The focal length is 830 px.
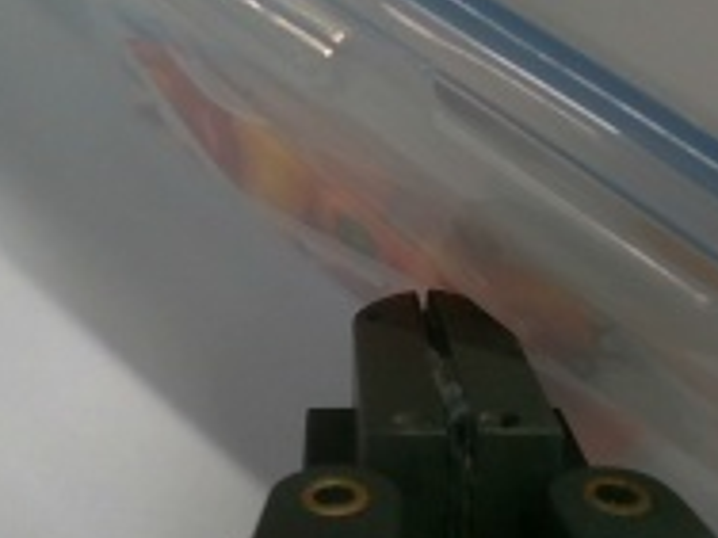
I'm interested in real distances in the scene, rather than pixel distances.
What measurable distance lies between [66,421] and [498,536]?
8.9 cm

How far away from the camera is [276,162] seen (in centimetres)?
16.6

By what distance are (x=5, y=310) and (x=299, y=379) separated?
0.179ft

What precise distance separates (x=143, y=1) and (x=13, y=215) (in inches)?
2.26

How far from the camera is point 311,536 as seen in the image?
0.215ft

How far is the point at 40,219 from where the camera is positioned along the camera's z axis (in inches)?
6.27

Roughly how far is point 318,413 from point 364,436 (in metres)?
0.015

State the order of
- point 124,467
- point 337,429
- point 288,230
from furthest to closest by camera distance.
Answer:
point 288,230
point 124,467
point 337,429

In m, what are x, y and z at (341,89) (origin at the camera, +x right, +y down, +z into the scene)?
(-0.004, -0.036, 0.170)

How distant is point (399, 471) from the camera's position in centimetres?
7.7

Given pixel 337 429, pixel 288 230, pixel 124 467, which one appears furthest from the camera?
pixel 288 230

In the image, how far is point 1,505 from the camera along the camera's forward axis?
131mm

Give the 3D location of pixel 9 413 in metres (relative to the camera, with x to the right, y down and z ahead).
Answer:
(-0.059, 0.025, 0.139)

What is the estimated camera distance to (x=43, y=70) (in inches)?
7.02

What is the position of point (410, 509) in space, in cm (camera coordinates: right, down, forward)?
(0.5, 2.3, 7.7)

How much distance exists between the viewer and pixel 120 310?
5.93 inches

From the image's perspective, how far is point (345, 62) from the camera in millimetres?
172

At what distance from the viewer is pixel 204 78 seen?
0.575ft

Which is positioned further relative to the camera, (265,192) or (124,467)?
(265,192)

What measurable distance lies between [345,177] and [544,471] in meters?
0.095

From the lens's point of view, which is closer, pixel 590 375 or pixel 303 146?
pixel 590 375

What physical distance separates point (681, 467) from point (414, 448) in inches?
2.92
